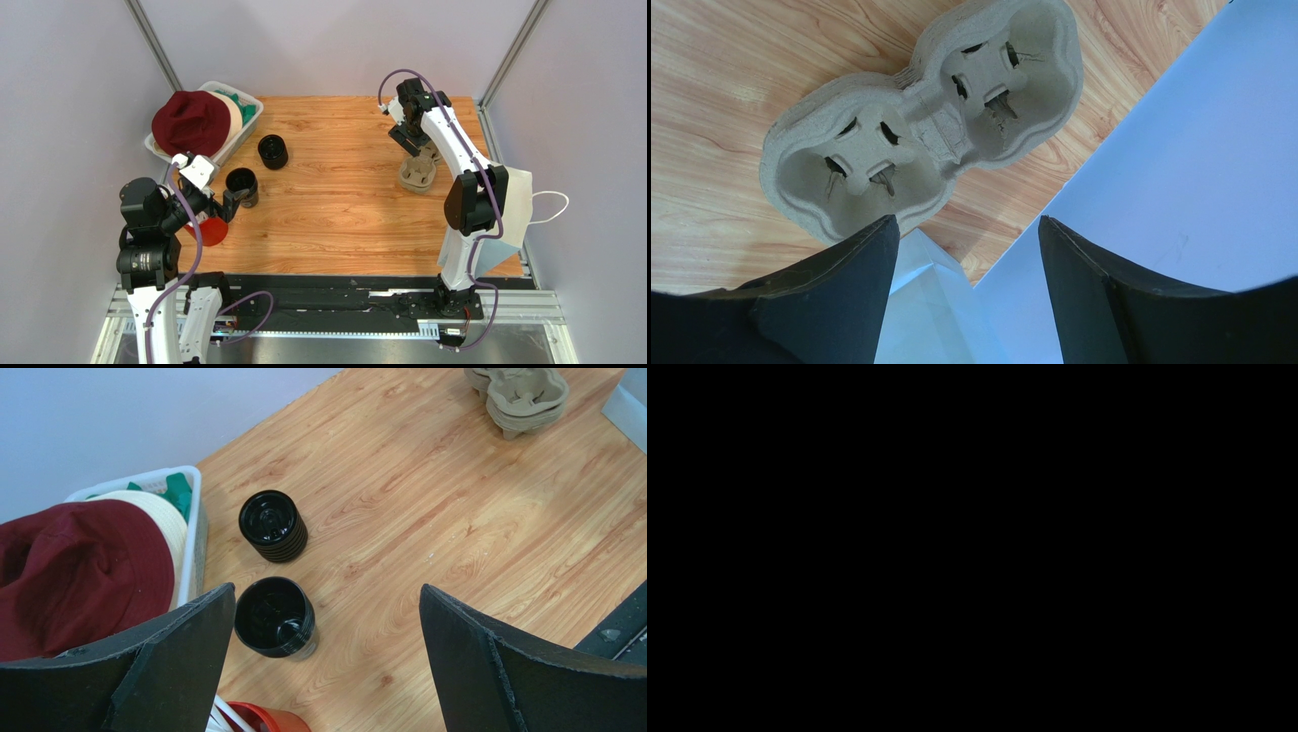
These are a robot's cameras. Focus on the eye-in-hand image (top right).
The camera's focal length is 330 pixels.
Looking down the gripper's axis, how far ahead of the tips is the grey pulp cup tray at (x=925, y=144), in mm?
67

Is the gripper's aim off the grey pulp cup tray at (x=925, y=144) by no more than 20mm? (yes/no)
no

